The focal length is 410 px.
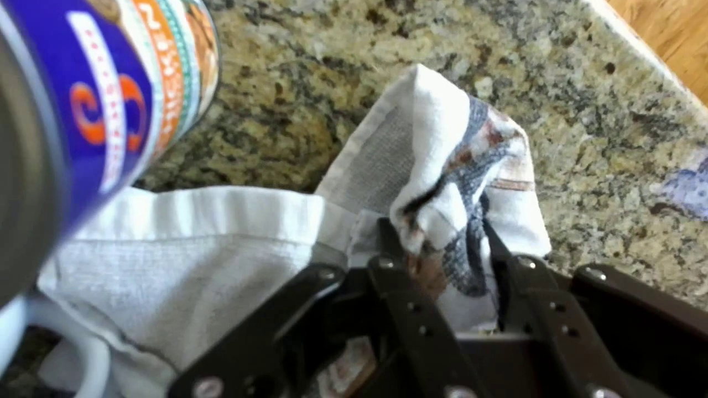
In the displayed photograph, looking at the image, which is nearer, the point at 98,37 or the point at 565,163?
the point at 98,37

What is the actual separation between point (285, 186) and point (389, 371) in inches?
4.34

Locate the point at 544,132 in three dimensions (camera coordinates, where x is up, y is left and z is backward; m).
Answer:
(0.030, -0.085, -0.185)

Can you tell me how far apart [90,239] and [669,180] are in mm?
259

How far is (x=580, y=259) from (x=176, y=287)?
0.198 m

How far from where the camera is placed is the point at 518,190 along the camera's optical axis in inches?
6.08

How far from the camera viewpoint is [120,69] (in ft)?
0.242

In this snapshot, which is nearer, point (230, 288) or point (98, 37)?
point (98, 37)

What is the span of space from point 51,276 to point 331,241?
0.340ft

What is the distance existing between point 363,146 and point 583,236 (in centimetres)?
13.1

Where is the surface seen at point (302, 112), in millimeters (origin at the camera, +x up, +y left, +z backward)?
(36, 22, -167)

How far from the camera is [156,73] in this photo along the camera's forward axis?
0.295 ft

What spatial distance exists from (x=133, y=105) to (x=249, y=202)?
0.244 feet

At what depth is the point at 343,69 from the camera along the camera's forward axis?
0.532ft

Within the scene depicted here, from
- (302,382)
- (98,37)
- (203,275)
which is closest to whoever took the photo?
(98,37)

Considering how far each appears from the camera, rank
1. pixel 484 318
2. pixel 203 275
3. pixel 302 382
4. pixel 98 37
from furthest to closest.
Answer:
1. pixel 203 275
2. pixel 484 318
3. pixel 302 382
4. pixel 98 37

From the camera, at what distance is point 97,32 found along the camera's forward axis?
0.225 feet

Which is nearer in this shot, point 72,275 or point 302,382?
point 302,382

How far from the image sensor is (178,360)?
0.166 metres

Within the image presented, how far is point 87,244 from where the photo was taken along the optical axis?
148mm

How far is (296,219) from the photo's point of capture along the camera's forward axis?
0.150 meters

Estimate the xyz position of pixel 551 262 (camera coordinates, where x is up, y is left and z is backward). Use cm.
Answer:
(-3.3, -10.3, -21.5)

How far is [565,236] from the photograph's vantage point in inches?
8.23
